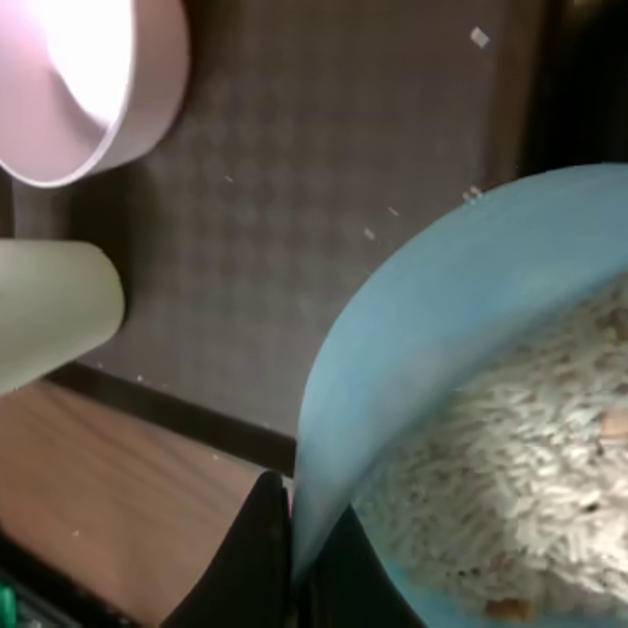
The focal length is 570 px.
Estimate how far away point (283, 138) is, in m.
0.234
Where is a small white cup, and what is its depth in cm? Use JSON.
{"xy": [9, 302], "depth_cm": 24.1}
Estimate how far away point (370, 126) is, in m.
0.213
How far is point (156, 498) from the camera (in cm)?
33.0
